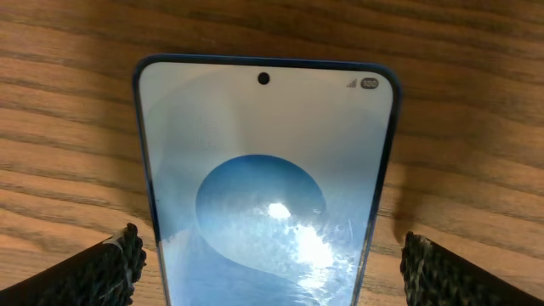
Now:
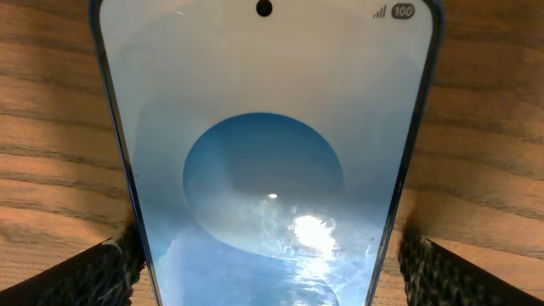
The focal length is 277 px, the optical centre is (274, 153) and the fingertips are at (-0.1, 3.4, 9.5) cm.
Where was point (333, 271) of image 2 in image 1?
[320, 286]
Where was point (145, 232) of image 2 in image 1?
[162, 248]
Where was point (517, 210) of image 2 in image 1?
[479, 238]
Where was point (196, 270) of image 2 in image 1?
[203, 282]
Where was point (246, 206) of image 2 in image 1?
[246, 228]
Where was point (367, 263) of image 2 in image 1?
[348, 280]
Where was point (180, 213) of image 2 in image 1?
[191, 232]
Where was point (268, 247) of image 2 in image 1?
[264, 263]
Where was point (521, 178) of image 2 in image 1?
[480, 210]
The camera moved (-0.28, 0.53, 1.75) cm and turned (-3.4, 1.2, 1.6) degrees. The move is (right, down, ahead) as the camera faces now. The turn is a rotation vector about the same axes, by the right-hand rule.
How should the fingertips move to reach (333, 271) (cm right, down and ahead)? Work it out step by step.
In image 1: (320, 286)
Lens distortion: small
With the camera's turn undone = (320, 286) rotated by (3.4, -1.2, -1.6) degrees = (316, 265)
Parallax in x = 316 - 333 = -17 px
Pixels from centre = 316 - 274 = 42 px
Depth = (focal length * move right - pixels from centre * move ahead) / parallax = (277 * (-0.28) - 42 * 1.75) / (-17) = (-77.56 - 73.5) / (-17) = -151.06 / (-17) = 8.9 cm
Right of the camera = (x - centre x) * depth / focal length = (333 - 274) * 8.9 / 277 = 1.9 cm
Down from the camera = (y - centre y) * depth / focal length = (271 - 153) * 8.9 / 277 = 3.8 cm
Offset = (right, down, depth) - fingertips = (1.9, 3.8, 8.9) - (-0.1, 3.4, 9.5) = (2.0, 0.4, -0.6) cm
If I closed now, would that point be between the fingertips? maybe
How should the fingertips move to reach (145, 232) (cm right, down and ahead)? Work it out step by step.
In image 1: (162, 248)
Lens distortion: small
With the camera's turn undone = (162, 248) rotated by (3.4, -1.2, -1.6) degrees = (160, 234)
Parallax in x = 160 - 145 = 15 px
Pixels from centre = 160 - 274 = -114 px
Depth = (focal length * move right - pixels from centre * move ahead) / parallax = (277 * (-0.28) - (-114) * 1.75) / 15 = (-77.56 - (-199.5)) / 15 = 121.94 / 15 = 8.1 cm
Right of the camera = (x - centre x) * depth / focal length = (145 - 274) * 8.1 / 277 = -3.8 cm
Down from the camera = (y - centre y) * depth / focal length = (232 - 153) * 8.1 / 277 = 2.3 cm
Offset = (right, down, depth) - fingertips = (-3.8, 2.3, 8.1) - (-0.1, 3.4, 9.5) = (-3.7, -1.1, -1.4) cm
If I closed now, would that point be between the fingertips? maybe
